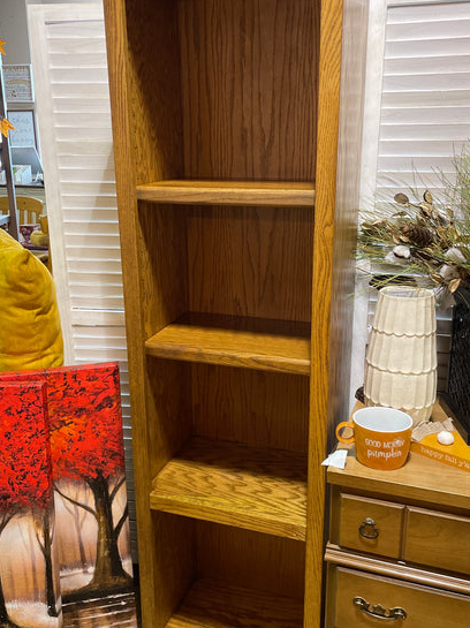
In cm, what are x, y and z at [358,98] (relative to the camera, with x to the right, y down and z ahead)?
(29, -50, 141)

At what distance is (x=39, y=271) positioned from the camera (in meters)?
1.58

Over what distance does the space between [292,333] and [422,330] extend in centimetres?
33

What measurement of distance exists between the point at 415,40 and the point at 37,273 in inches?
43.3

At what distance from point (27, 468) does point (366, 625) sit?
0.90m

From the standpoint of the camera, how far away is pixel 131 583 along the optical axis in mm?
1817

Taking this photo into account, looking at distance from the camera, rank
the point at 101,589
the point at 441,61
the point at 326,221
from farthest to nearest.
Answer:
the point at 101,589, the point at 441,61, the point at 326,221

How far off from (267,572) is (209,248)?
1.01 meters

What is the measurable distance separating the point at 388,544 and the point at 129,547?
85 cm

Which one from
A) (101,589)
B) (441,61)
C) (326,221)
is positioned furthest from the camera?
(101,589)

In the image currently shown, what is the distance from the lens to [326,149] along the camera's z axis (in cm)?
119

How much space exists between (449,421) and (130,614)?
113 centimetres

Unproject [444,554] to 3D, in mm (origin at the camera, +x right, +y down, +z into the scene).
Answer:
(423, 488, 1236)

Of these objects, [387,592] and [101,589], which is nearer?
[387,592]

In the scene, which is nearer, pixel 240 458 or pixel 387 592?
pixel 387 592

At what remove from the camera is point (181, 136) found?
161 cm

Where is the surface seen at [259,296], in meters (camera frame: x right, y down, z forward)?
(0.07, -0.05, 1.66)

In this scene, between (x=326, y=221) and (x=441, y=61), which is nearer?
(x=326, y=221)

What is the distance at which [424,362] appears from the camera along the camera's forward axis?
1.35 metres

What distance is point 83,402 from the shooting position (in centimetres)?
167

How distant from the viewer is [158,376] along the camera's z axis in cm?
156

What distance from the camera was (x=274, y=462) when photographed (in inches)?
66.3

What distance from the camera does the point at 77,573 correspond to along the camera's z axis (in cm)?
177
